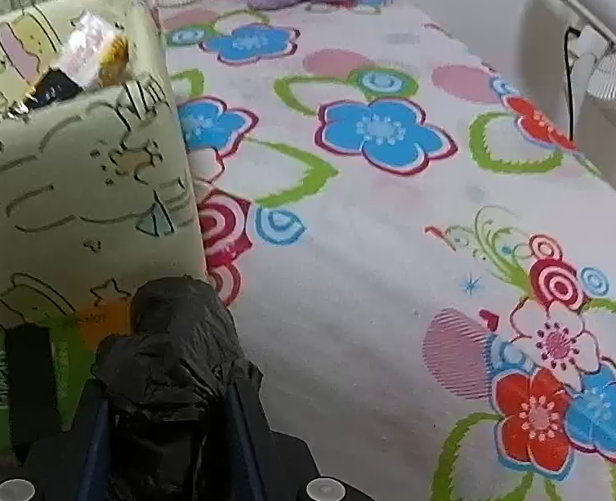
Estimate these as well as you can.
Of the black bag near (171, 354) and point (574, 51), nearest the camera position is the black bag near (171, 354).
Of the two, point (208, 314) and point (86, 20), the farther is point (86, 20).
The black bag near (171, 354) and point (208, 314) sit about 2.7 cm from each other.
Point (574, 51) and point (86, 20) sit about 61.6 cm from each other.
